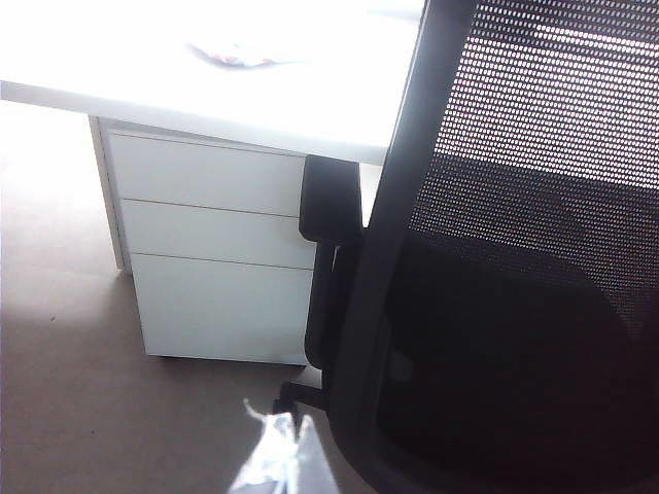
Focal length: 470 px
<question>Check which of the spot at (513,329) and the spot at (446,410) is farther from the camera.</question>
<answer>The spot at (446,410)</answer>
<question>Depth reading at the spot at (53,435)?</question>
<answer>986 millimeters</answer>
<question>How long would a straight line from the spot at (53,435) to the spot at (446,410) be?</question>
<answer>857 millimeters</answer>
<question>need distance the spot at (137,96) to the spot at (120,463)</question>
<answer>788 millimeters</answer>
<question>Camera-to-spot at (120,463) range?</question>
<answer>966 millimeters</answer>
<question>what is distance of the spot at (137,96) to the camera</question>
<answer>523 millimeters</answer>
